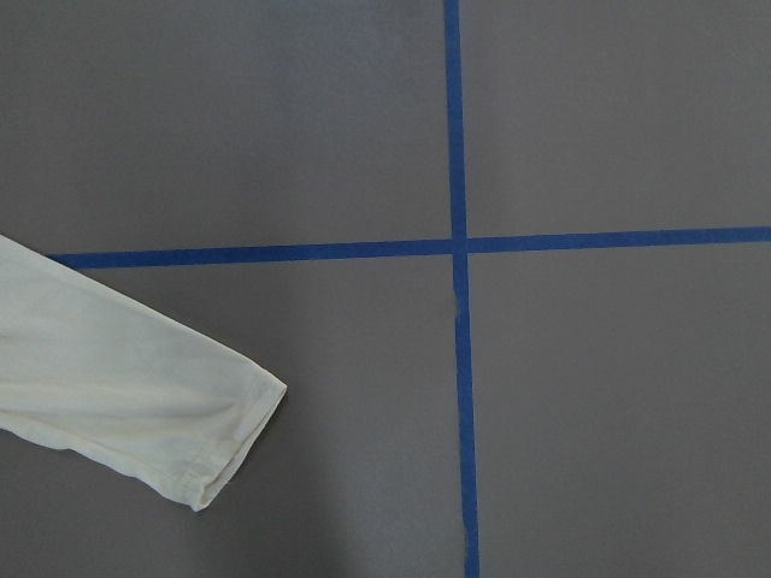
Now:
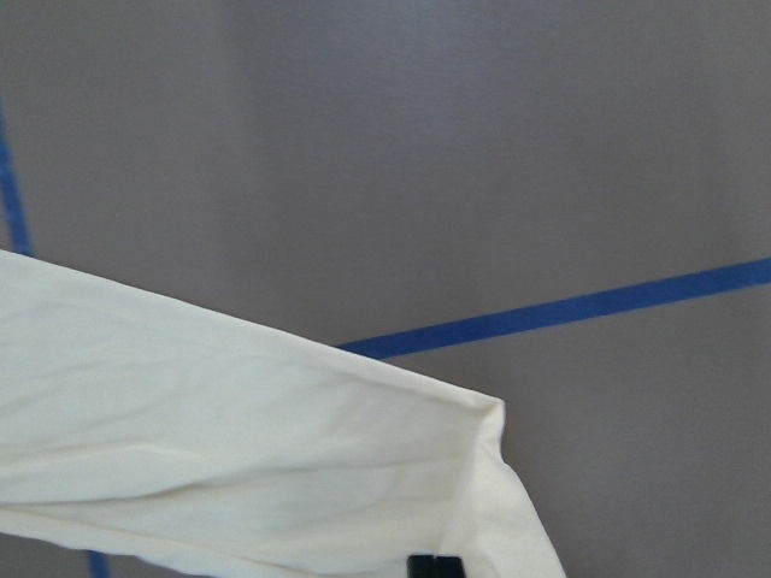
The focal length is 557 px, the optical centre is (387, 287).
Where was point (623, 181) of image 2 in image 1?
[242, 181]
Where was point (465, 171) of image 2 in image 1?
[144, 154]
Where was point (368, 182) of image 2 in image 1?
[77, 148]
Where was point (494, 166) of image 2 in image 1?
[163, 155]
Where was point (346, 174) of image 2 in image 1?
[63, 139]
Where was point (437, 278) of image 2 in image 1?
[113, 222]
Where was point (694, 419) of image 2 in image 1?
[261, 339]
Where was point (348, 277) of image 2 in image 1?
[52, 210]
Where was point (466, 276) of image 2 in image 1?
[133, 223]
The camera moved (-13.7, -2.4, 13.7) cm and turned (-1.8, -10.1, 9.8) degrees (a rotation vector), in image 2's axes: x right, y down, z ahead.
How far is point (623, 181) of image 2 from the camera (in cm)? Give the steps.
In image 1: (242, 181)
Lens distortion: small
With the camera's turn undone = (242, 181) rotated by (1.8, 10.1, -9.8) degrees = (325, 184)
Parallax in x = 325 - 623 = -298 px
Pixels from centre = 325 - 387 = -62 px
Depth = (focal length · move right - pixels from centre · move ahead) / parallax = (557 · (-13.7) - (-62) · 13.7) / (-298) = (-7630.9 - (-849.4)) / (-298) = -6781.5 / (-298) = 22.8 cm
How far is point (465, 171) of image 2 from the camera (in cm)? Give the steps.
In image 1: (144, 154)
Lens distortion: small
With the camera's turn undone = (144, 154) rotated by (1.8, 10.1, -9.8) degrees = (233, 177)
Parallax in x = 233 - 465 = -232 px
Pixels from centre = 233 - 387 = -154 px
Depth = (focal length · move right - pixels from centre · move ahead) / parallax = (557 · (-13.7) - (-154) · 13.7) / (-232) = (-7630.9 - (-2109.8)) / (-232) = -5521.1 / (-232) = 23.8 cm
